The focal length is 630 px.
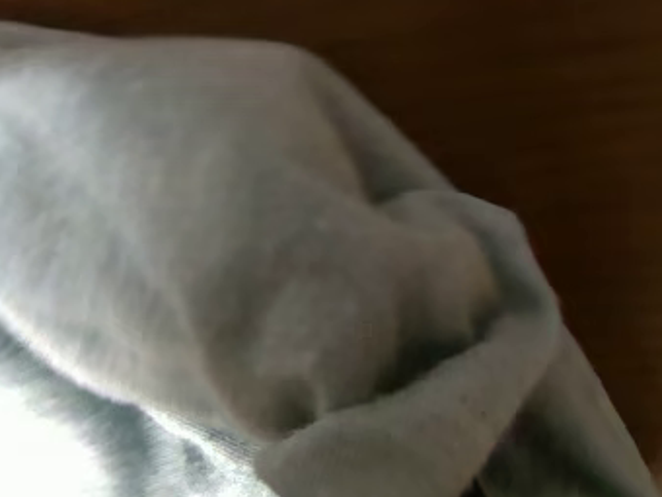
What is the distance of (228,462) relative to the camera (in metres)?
0.10

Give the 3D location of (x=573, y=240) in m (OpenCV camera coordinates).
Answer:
(0.036, -0.001, 0.092)

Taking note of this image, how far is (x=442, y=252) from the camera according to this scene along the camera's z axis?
3.20 inches

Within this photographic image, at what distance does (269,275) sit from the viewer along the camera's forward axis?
3.30 inches

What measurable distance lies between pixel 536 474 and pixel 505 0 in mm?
66

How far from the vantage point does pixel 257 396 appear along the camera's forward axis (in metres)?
0.09

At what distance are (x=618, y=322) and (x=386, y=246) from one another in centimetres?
4.1

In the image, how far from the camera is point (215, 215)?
8.5 cm

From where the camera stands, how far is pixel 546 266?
0.308ft

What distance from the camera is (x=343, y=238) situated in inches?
3.20

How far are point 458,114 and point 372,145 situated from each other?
0.01 m

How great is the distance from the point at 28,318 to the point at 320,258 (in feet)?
0.16

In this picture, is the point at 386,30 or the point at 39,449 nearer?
the point at 386,30

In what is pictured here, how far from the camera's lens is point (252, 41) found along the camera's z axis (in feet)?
0.31

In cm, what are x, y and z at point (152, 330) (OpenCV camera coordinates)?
(-2.5, 1.2, 9.2)

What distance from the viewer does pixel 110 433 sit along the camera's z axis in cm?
10.6

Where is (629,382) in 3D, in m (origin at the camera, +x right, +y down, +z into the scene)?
(0.047, 0.021, 0.097)

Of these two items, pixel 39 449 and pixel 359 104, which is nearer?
pixel 359 104

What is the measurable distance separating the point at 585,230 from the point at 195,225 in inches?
2.19

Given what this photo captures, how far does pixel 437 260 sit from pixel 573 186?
25 mm
